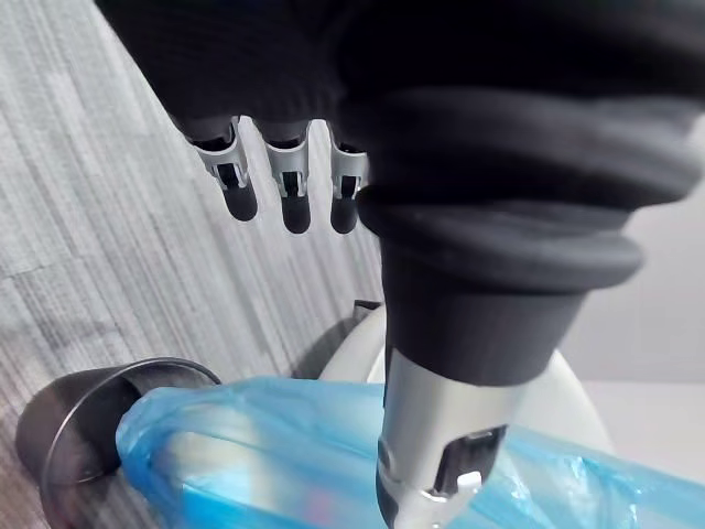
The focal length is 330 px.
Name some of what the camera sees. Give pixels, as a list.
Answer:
- small dark bin [65, 442]

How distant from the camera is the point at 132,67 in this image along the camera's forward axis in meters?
0.601

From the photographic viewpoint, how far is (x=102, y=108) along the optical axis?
55.9cm

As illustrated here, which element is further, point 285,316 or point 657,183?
point 285,316

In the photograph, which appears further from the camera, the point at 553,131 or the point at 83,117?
the point at 83,117

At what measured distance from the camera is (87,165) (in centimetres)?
53.5

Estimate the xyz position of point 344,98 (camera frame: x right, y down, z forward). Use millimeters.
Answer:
(-3, -32, 60)

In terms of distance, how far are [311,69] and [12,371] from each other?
0.631 metres

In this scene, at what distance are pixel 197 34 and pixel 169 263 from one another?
25.69 inches

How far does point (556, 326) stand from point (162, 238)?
69.7 cm

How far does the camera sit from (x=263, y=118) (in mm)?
90

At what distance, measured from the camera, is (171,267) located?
0.629 meters

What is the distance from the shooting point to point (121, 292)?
559 millimetres

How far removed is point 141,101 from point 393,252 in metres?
0.755

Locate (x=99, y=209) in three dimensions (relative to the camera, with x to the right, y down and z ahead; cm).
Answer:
(-42.9, -10.9, 54.4)

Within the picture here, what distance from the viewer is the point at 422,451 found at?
0.074 m

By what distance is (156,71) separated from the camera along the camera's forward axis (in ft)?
0.246

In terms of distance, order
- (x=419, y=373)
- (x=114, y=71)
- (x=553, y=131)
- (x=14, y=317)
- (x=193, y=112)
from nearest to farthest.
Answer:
(x=553, y=131) → (x=419, y=373) → (x=193, y=112) → (x=14, y=317) → (x=114, y=71)
